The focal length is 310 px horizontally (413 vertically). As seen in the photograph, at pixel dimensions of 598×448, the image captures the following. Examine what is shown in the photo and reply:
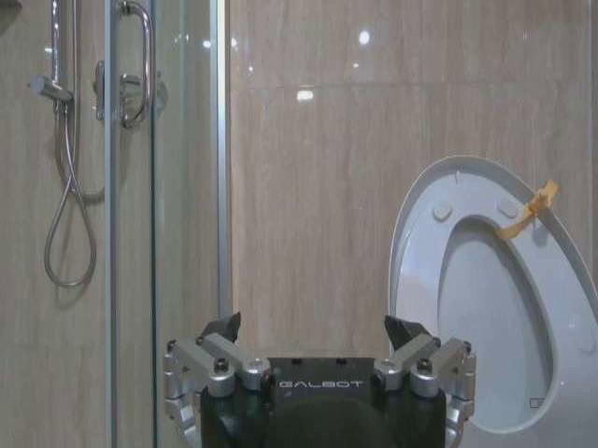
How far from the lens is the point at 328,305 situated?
0.932 meters

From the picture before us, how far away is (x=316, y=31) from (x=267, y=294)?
62.9cm

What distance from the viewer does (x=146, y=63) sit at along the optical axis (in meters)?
0.565

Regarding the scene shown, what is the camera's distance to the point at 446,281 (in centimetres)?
64.6

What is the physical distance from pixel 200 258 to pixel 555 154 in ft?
3.493

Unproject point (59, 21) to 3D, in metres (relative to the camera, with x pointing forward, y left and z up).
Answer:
(0.952, 0.755, 0.487)

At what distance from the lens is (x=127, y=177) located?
21.46 inches

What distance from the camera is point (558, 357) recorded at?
1.801 ft

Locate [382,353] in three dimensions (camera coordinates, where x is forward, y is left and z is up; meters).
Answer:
(0.921, -0.246, -0.281)

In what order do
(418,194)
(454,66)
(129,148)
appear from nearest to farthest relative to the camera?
(129,148), (418,194), (454,66)

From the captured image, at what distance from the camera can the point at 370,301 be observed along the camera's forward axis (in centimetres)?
92.8

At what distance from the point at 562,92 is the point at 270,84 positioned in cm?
87.8

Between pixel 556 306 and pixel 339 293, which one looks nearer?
pixel 556 306

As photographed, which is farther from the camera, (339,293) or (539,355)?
(339,293)

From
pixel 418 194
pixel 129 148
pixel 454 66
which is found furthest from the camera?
pixel 454 66

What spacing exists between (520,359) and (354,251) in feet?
1.489

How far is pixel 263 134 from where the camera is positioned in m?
0.951

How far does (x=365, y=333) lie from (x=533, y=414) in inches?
16.92

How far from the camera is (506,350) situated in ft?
2.007

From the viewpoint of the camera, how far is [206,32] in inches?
33.75

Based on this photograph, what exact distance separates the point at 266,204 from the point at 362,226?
0.298 metres

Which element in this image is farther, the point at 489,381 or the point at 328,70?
the point at 328,70

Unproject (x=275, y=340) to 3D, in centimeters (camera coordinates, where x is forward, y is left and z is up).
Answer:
(93.9, 8.1, -25.6)
